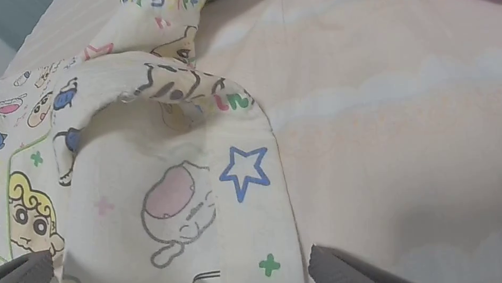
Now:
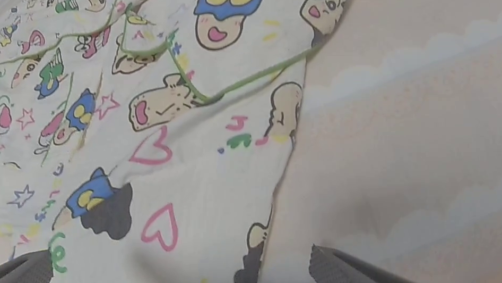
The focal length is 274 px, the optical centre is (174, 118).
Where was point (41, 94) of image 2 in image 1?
out of view
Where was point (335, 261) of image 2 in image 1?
on the gripper
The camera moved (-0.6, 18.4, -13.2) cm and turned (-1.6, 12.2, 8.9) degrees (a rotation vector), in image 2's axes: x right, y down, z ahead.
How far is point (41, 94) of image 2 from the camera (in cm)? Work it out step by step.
Same point in image 1: out of view, so can't triangulate
Depth by eye ≈ 25.6 cm
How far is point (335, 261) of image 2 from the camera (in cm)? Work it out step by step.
Same point in image 1: it moves with the camera, so can't triangulate
Depth by eye ≈ 7.5 cm
